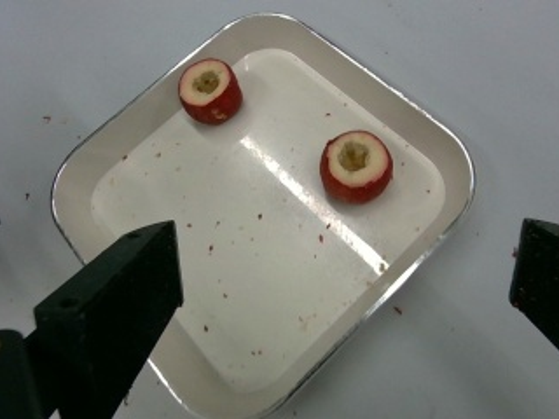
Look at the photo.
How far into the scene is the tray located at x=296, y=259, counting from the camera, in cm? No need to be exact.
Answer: Around 16cm
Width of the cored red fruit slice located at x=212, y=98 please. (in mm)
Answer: Around 28mm
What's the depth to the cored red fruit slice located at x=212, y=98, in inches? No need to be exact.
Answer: Around 7in
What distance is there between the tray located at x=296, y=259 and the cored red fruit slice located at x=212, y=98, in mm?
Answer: Around 84mm
